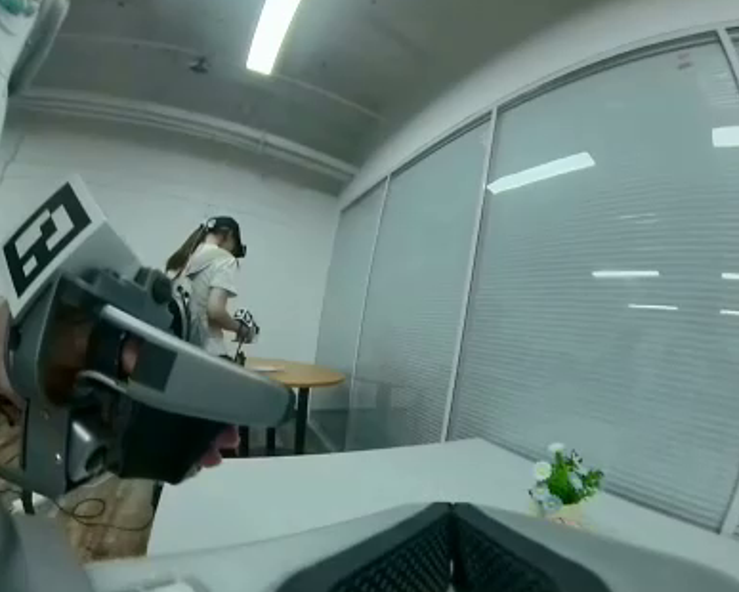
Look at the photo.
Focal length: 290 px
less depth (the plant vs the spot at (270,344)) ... plant
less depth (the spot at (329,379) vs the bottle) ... no bottle visible
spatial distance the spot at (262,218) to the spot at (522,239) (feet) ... 9
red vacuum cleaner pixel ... not in the image
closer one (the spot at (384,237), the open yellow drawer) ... not in frame
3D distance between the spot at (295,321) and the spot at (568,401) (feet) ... 10
